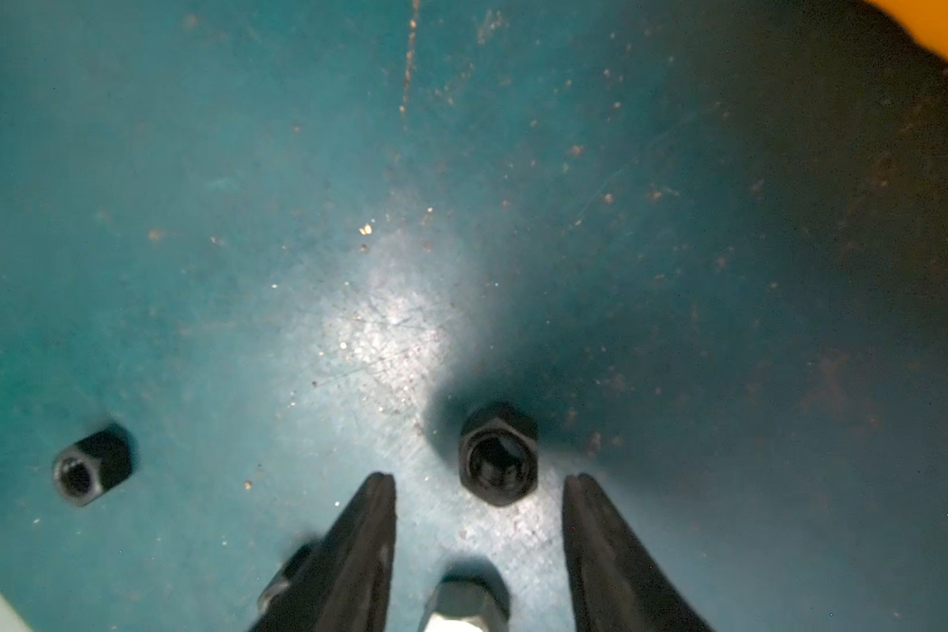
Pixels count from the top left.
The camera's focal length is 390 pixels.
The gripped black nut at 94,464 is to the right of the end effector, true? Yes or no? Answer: No.
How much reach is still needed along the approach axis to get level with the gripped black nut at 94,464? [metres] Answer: For the fingertips to be even with the gripped black nut at 94,464, the arm must advance 0.021 m.
